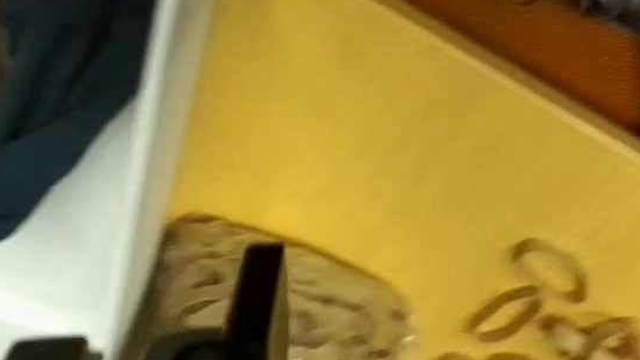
What depth would a depth sensor at the camera report for the point at (305, 233) in millimetres? Digits only.
Answer: 559
For this image, determine the depth of the navy cloth at (61, 32). Use millimetres. Digits only.
Answer: 426
Would you say the point at (510, 233) sits under 200 millimetres away from the camera? Return a boolean.
Answer: false
What's the as-the-crow-flies distance from the point at (510, 233) to the navy cloth at (61, 32) in millimetres? Digits only.
Answer: 287
